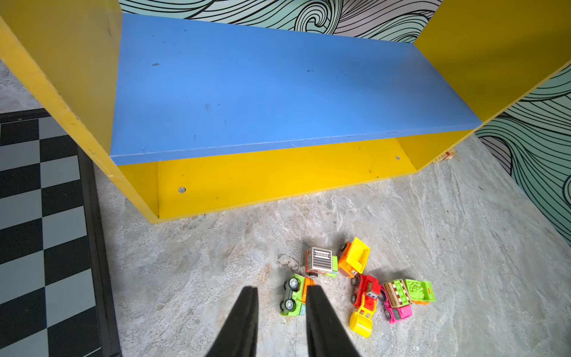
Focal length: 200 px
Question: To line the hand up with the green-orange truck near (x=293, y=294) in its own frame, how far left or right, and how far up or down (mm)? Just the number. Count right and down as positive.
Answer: [15, 141]

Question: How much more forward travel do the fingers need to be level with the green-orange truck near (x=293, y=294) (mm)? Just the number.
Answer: 100

